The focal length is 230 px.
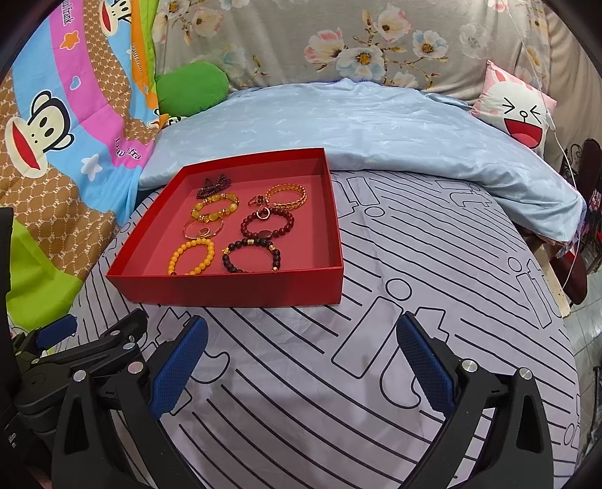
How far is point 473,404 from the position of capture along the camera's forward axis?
0.138 ft

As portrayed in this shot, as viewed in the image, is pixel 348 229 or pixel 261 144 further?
pixel 261 144

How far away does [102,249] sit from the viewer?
0.30 meters

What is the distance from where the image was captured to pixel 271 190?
0.33m

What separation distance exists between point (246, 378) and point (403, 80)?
1.21m

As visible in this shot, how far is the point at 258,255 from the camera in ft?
0.82

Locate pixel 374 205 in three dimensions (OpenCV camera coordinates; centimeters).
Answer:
(9.6, -6.3, 29.6)

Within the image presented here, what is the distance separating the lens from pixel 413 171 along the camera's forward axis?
1.121 ft

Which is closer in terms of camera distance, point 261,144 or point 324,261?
point 324,261

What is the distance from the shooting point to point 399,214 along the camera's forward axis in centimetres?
27.6

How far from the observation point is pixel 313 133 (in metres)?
0.41

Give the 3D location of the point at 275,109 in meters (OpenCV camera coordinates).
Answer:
(-0.078, -0.420, 0.588)

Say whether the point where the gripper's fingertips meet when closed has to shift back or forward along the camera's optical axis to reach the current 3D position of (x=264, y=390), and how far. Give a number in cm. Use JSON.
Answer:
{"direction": "forward", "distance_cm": 2.5}

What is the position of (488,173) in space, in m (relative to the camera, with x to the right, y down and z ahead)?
(0.348, -0.148, 0.313)

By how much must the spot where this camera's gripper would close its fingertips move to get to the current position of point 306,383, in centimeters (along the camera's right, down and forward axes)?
(0.2, 6.2, 2.7)

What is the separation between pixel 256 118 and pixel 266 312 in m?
0.53

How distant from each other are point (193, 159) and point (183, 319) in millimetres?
310

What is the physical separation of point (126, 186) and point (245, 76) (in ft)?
2.75

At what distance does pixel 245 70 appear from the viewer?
804 mm

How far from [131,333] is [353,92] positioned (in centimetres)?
98.3

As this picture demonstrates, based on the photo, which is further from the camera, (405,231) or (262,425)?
(405,231)

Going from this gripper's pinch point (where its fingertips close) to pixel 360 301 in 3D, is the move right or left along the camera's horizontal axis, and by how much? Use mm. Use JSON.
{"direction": "right", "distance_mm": 51}

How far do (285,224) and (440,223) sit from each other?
0.657 ft

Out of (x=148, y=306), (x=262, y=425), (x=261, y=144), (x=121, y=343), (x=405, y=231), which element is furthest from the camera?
(x=261, y=144)

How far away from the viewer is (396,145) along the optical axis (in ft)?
1.19

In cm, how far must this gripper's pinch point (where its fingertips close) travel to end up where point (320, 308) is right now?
7.3

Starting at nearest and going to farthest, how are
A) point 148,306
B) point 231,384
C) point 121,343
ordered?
point 121,343 → point 231,384 → point 148,306
